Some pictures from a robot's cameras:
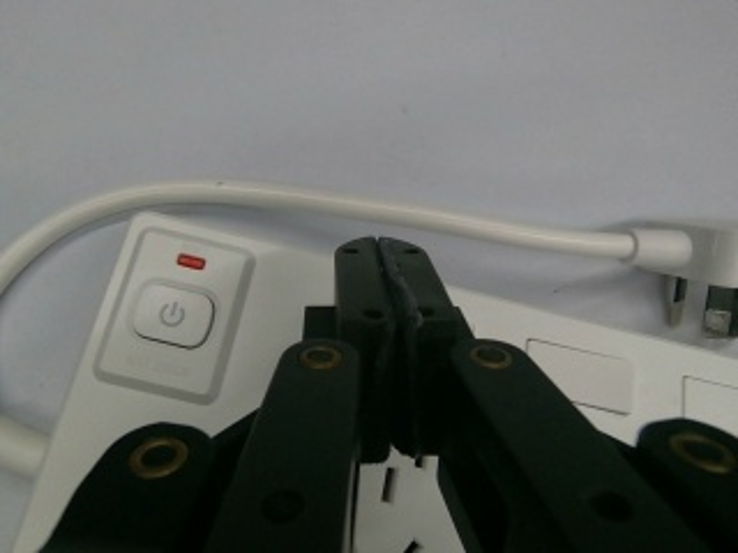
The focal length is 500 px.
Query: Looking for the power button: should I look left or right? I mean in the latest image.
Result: Left
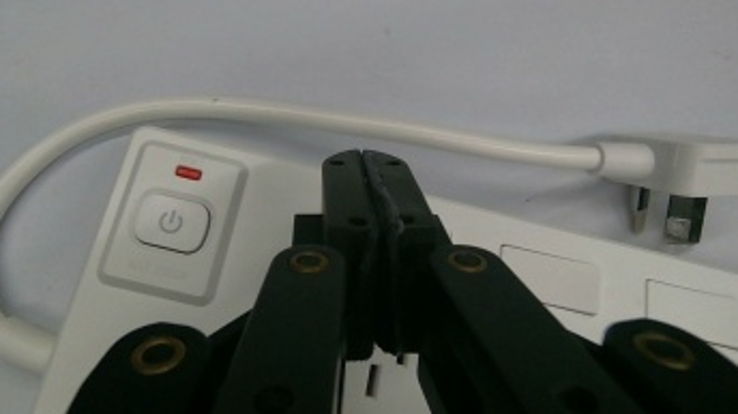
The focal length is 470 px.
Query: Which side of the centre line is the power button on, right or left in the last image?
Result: Left
